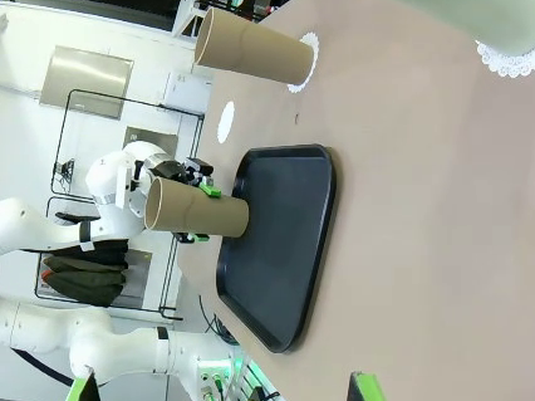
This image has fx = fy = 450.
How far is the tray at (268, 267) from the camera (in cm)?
62.3
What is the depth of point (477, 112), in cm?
30.4
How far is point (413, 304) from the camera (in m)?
0.354
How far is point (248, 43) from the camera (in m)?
0.584
